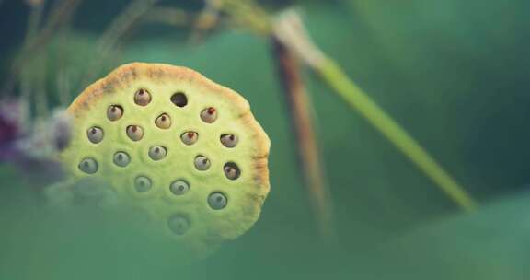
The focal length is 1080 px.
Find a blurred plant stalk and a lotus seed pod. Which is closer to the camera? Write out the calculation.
Blurred plant stalk: at (366, 106), depth ≈ 63.0 cm
Lotus seed pod: at (173, 151), depth ≈ 48.2 cm
Comparison: 48.2 < 63.0
Closer: lotus seed pod
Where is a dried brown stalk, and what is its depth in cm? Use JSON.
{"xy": [304, 135], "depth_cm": 63.8}
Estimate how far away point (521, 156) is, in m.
0.632
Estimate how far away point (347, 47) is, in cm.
63.7
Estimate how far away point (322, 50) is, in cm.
63.7
